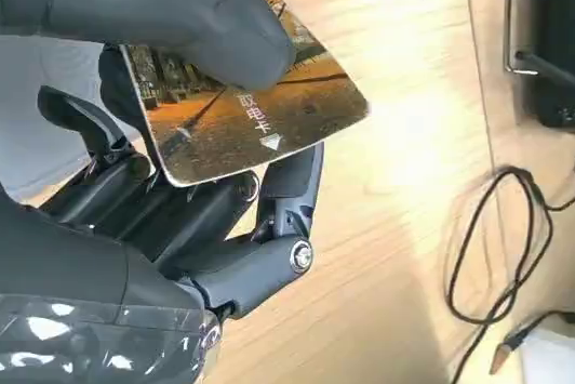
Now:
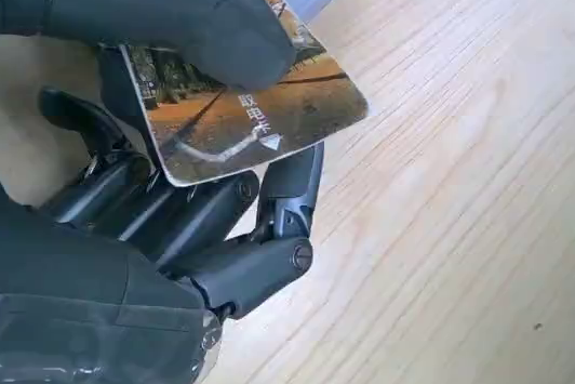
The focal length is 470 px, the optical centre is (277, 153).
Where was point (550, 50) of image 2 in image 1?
[341, 205]
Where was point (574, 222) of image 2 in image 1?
[310, 349]
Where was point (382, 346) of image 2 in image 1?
out of view
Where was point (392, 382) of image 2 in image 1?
out of view
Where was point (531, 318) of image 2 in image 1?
out of view
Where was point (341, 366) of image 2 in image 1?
out of view
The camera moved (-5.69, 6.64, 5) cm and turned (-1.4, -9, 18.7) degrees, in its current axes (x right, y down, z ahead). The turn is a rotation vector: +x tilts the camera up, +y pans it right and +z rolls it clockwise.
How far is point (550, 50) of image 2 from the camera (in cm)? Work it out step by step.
In image 1: (341, 205)
Lens distortion: small
With the camera's turn undone = (341, 205) rotated by (1.4, 9, -18.7) degrees = (429, 159)
Disparity in x = 429 - 550 = -121 px
Pixels from centre = 429 - 277 = 152 px
Depth = (focal length * move right - pixels from centre * move ahead) / disparity = (470 * (-5.69) - 152 * 5) / (-121) = (-2674.3 - 760) / (-121) = -3434.3 / (-121) = 28.4 cm
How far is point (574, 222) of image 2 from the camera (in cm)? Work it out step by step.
In image 1: (310, 349)
Lens distortion: small
With the camera's turn undone = (310, 349) rotated by (1.4, 9, -18.7) degrees = (445, 309)
Disparity in x = 445 - 574 = -129 px
Pixels from centre = 445 - 277 = 168 px
Depth = (focal length * move right - pixels from centre * move ahead) / disparity = (470 * (-5.69) - 168 * 5) / (-129) = (-2674.3 - 840) / (-129) = -3514.3 / (-129) = 27.2 cm
